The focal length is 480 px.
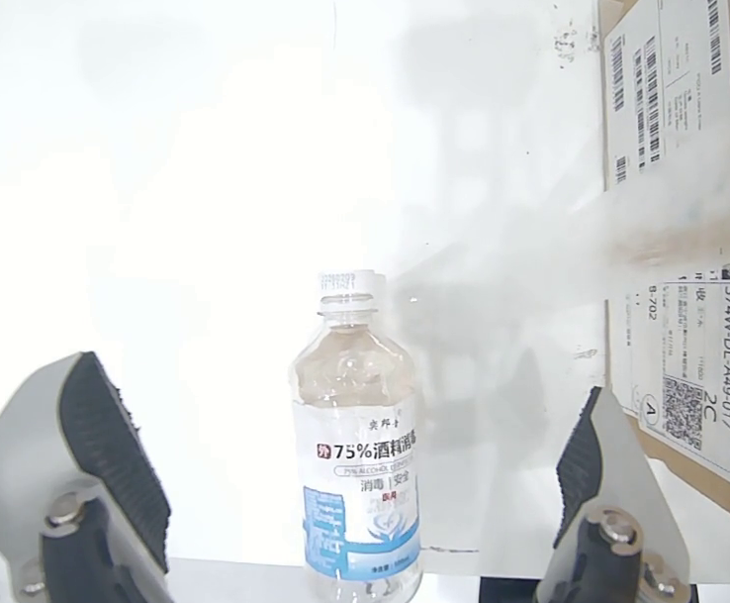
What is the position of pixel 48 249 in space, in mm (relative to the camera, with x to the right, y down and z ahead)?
(-192, -33, 283)

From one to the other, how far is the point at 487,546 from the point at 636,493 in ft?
0.725

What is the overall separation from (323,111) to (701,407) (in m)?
0.232

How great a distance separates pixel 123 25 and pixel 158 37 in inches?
0.87

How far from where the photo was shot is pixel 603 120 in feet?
0.882

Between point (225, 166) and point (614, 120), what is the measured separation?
209 millimetres

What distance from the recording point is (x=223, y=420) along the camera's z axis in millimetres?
285

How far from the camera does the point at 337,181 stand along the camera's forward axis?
276 millimetres

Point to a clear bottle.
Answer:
(358, 455)

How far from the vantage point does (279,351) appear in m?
0.282

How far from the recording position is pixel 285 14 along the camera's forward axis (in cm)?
27.2

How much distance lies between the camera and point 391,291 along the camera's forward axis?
0.912ft

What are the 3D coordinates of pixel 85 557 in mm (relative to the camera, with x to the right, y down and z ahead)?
(-47, 42, 71)

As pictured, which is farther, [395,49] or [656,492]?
[395,49]

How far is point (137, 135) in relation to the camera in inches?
10.93

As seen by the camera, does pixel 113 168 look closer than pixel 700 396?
No

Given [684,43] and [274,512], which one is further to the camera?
[274,512]

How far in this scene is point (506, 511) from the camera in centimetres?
28.3
